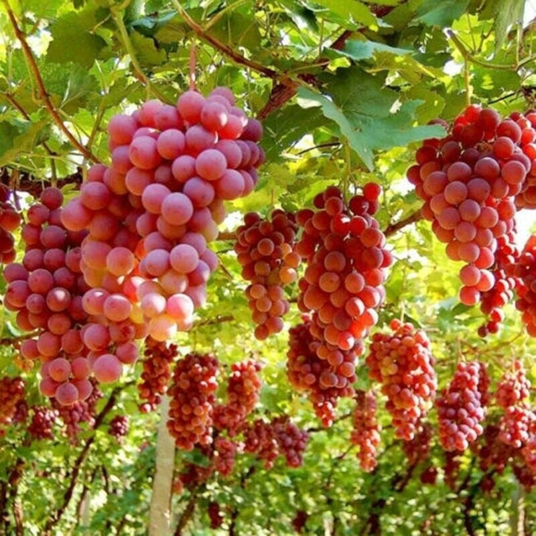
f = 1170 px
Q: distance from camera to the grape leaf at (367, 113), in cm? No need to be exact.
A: approx. 106 centimeters
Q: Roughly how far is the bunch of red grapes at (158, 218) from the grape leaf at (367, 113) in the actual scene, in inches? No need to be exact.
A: approx. 11 inches
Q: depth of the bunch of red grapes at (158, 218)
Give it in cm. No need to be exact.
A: approx. 86 centimeters
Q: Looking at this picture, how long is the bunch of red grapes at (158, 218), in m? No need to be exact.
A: approx. 0.23 meters
